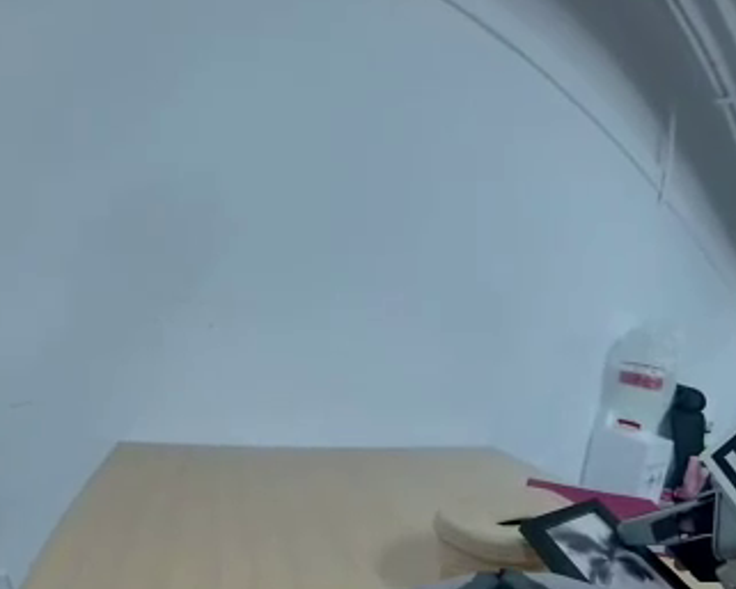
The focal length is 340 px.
Operator: The spot at [578, 246] and the spot at [668, 539]: which is further from the camera?
Robot: The spot at [578, 246].
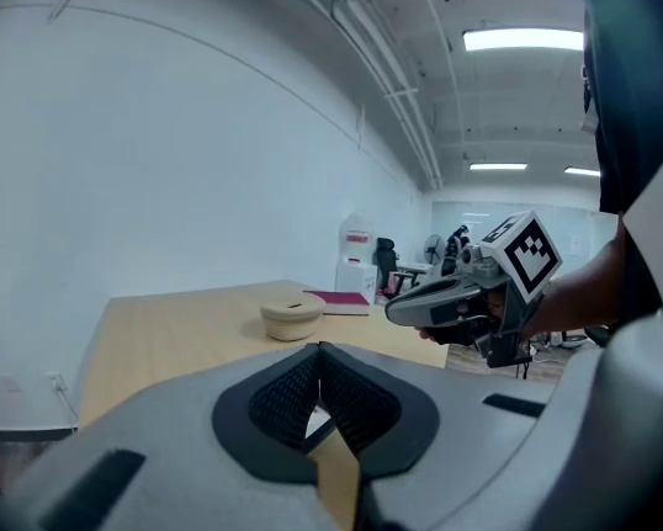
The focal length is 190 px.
Operator: The spot at [228, 228] and the spot at [337, 249]: which is further from the camera?
Robot: The spot at [337, 249].
